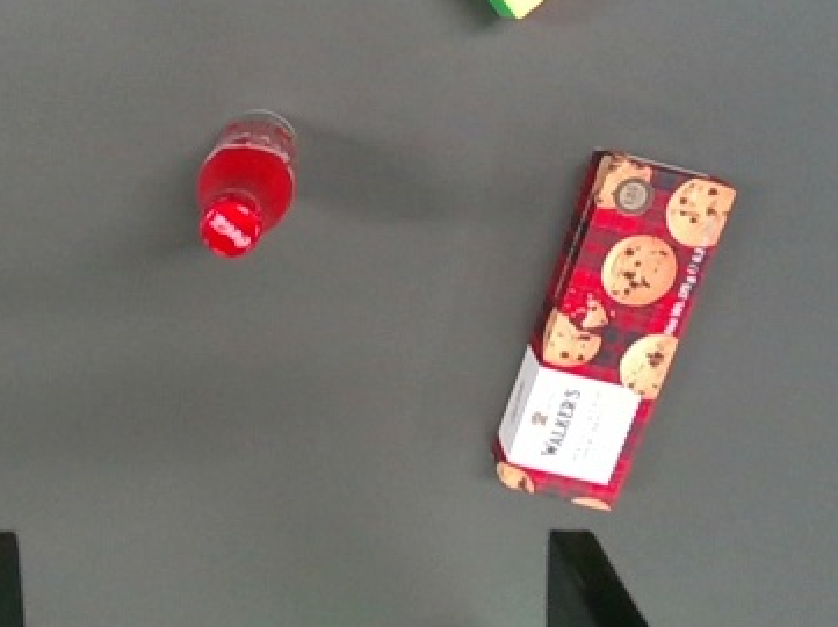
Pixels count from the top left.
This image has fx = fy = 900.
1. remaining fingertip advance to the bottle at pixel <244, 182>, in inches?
11.8 in
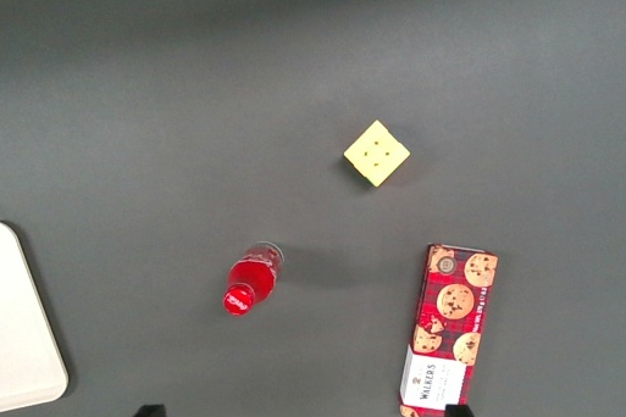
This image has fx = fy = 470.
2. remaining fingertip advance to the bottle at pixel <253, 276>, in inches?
13.5 in
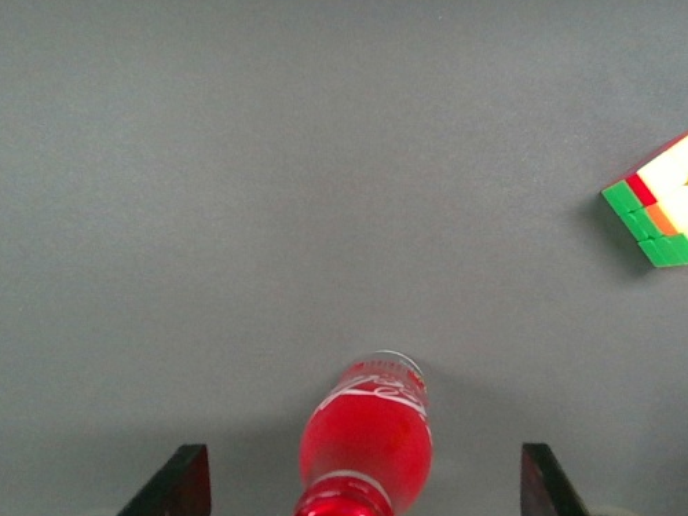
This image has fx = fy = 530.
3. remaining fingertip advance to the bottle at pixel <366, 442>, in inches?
0.8 in
